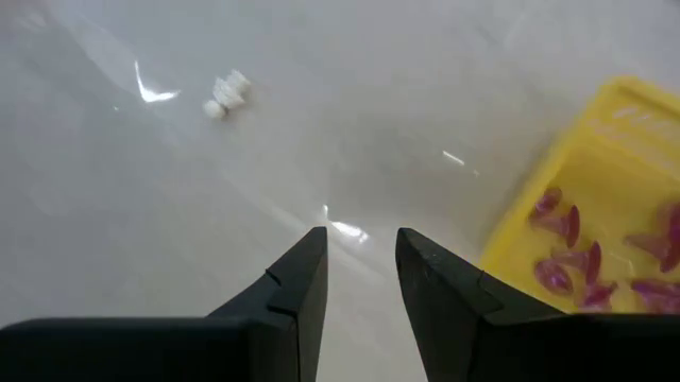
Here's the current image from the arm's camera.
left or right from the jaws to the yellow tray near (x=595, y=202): Right.
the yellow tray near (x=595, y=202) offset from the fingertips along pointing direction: 80 millimeters.
